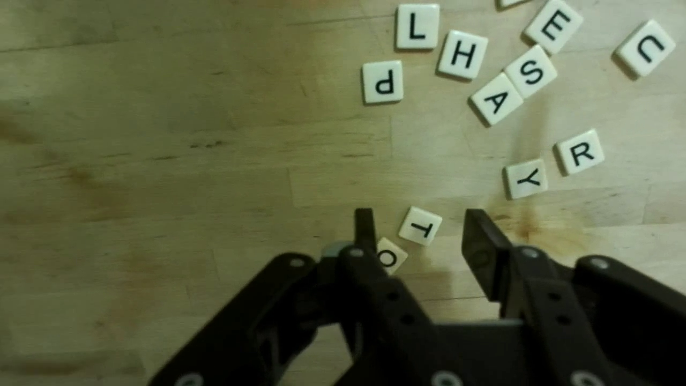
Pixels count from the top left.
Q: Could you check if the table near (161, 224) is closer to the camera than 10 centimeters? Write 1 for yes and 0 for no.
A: 0
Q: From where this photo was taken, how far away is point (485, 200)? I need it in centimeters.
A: Around 21.4 centimeters.
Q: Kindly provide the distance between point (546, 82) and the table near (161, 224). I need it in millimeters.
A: Around 218 millimeters.
